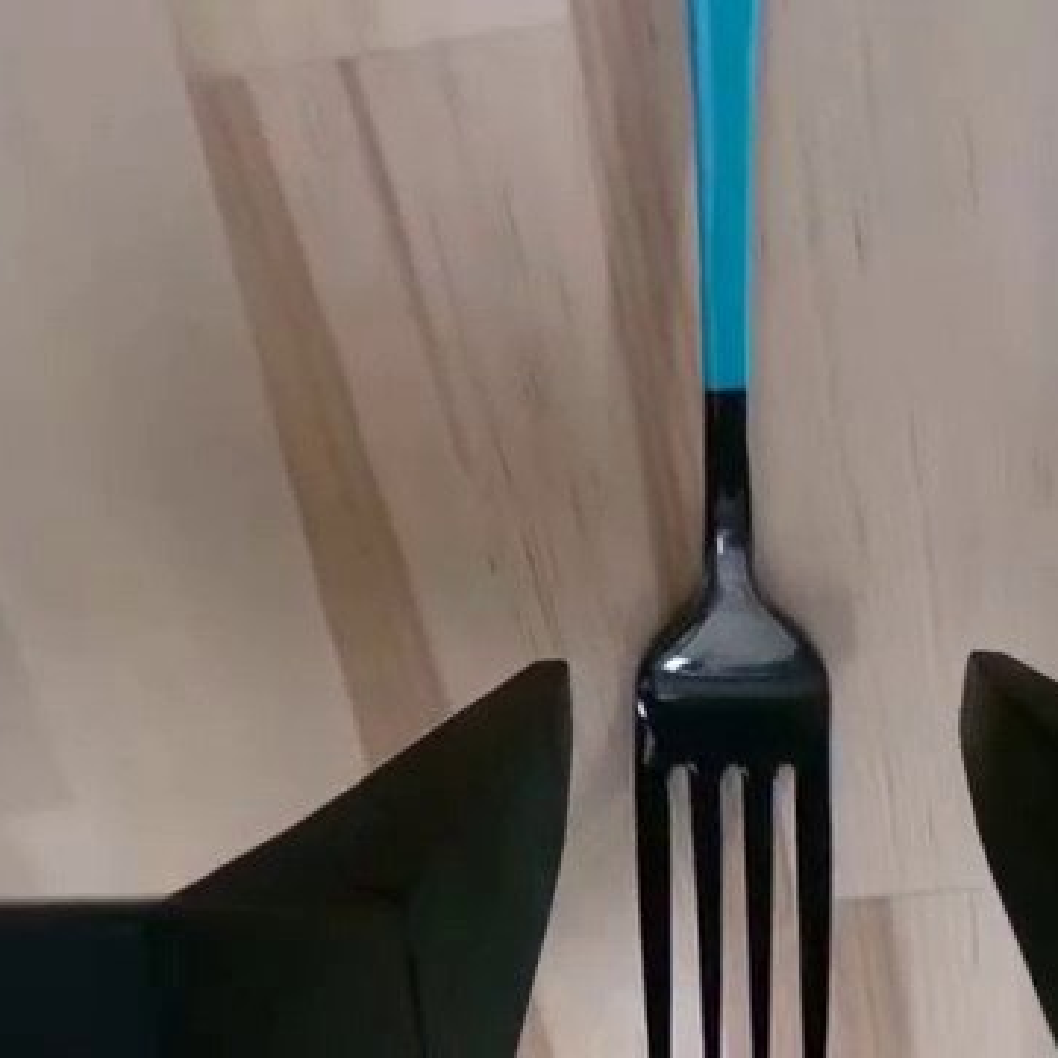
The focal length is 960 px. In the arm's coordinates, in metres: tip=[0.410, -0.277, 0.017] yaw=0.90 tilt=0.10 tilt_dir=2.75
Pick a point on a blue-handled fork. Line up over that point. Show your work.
Blue-handled fork: pixel (727, 677)
Spot straight below the gripper: (762, 661)
Gap right in the picture ≈ -0.005 m
Gap up in the picture ≈ -0.002 m
Picture right, in the arm's axes = (cos(yaw), sin(yaw)) = (cos(0.90), sin(0.90)) = (0.622, 0.783)
Picture up, in the arm's axes = (-sin(yaw), cos(yaw)) = (-0.783, 0.622)
Move = gap right * picture right + gap up * picture up = -0.005 * (0.622, 0.783) + (-0.002) * (-0.783, 0.622) = (-0.002, -0.005) m
Goal = tip + move = (0.410, -0.277) + (-0.002, -0.005) = (0.408, -0.282) m
Length of the move = sqrt((-0.002)^2 + (-0.005)^2) = 0.005 m
Lined up to begin with (within 0.02 m)? 0.005 < 0.02, so yes
